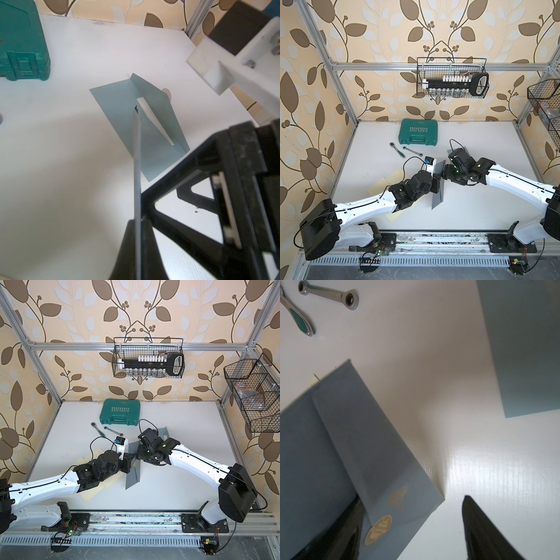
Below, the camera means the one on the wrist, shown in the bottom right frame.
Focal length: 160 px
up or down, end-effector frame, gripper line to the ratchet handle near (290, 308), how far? Up: 12.7 centimetres.
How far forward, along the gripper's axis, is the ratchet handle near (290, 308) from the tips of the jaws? 28.8 centimetres.
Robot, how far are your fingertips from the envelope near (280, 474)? 7.0 centimetres.
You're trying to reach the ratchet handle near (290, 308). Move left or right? Left.
